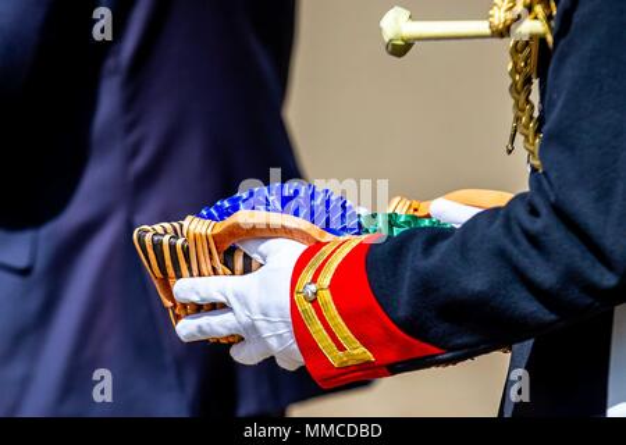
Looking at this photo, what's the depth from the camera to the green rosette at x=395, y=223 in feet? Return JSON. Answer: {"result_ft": 7.8}
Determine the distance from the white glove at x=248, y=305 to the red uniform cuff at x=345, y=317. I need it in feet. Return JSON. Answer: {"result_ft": 0.4}
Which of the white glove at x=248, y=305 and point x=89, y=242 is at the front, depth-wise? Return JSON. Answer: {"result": "white glove at x=248, y=305"}
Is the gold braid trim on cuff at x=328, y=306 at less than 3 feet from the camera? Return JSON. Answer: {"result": false}
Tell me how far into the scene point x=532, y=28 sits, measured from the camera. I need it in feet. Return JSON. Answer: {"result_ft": 6.8}
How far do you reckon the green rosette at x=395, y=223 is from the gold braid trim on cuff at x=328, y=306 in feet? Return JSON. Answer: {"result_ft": 0.9}
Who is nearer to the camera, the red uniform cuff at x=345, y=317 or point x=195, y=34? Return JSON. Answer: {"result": "red uniform cuff at x=345, y=317"}
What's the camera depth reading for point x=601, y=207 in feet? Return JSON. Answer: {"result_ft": 6.4}
